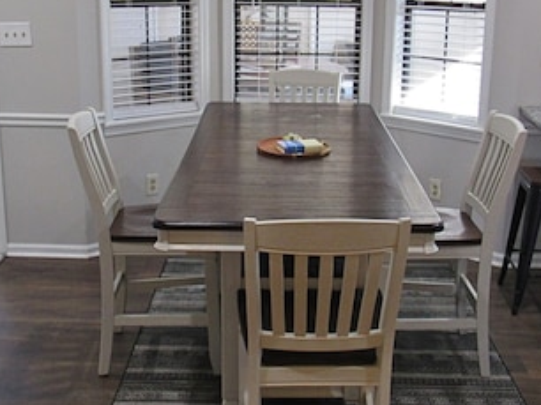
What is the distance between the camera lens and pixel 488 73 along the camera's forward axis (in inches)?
165

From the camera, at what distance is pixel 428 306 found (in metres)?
3.85

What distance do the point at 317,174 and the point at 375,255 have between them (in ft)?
2.73

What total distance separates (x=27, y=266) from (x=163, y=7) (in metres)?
1.61

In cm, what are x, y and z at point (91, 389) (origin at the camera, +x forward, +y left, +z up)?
(312, 69, -72)

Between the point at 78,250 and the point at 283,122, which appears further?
the point at 78,250

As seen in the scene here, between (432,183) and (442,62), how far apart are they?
69 cm

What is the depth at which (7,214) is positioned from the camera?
175 inches

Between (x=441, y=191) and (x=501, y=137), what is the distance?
1.39 metres

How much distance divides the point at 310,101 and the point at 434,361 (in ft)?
5.57

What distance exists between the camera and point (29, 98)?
424cm

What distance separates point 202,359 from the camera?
333cm

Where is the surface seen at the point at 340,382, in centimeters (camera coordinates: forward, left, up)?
(227, -20, -51)

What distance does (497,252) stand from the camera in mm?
4414

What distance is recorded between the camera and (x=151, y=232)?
310 cm

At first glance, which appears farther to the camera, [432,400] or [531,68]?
[531,68]

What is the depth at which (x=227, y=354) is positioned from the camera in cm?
279

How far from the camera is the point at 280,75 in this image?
4.38 meters

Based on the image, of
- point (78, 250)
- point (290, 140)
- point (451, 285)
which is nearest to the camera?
point (290, 140)

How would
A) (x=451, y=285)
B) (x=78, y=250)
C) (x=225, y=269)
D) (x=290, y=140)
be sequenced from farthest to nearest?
1. (x=78, y=250)
2. (x=451, y=285)
3. (x=290, y=140)
4. (x=225, y=269)

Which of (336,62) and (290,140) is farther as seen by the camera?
(336,62)

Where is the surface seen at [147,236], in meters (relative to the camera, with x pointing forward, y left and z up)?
(3.07, 0.47, -0.13)

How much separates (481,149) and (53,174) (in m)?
2.31
